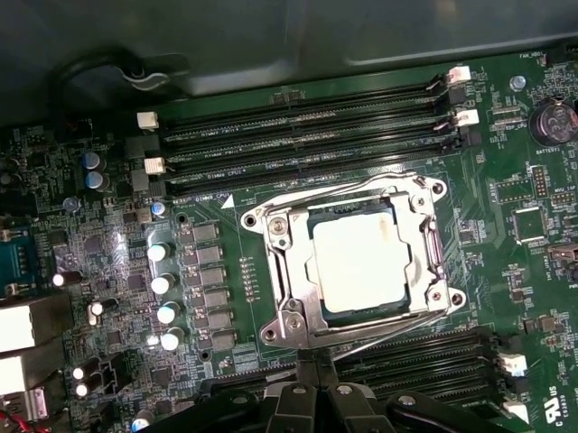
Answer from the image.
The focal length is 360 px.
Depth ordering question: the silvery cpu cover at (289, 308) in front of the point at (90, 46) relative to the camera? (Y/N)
N
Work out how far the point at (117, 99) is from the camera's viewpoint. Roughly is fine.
16 centimetres
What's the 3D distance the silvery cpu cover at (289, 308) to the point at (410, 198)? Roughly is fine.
8 centimetres
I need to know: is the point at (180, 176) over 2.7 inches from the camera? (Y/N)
Y
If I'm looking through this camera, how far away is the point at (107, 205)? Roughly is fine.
17 centimetres
